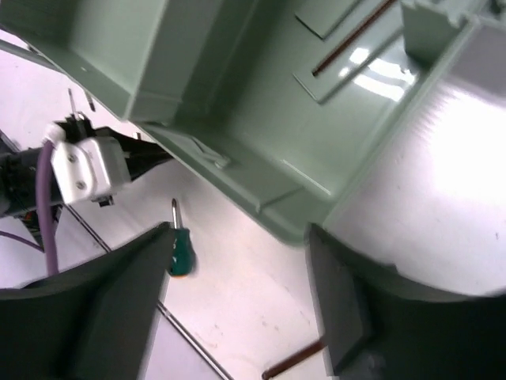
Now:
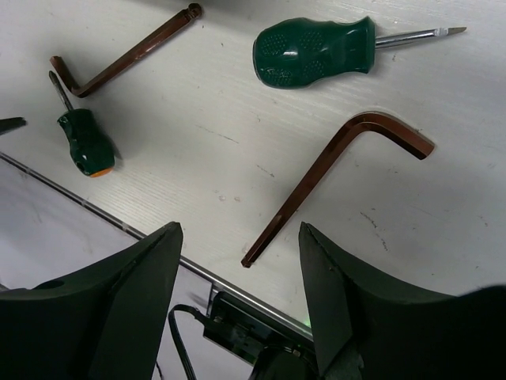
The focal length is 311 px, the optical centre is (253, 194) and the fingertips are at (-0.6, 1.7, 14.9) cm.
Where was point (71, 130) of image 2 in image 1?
[176, 239]
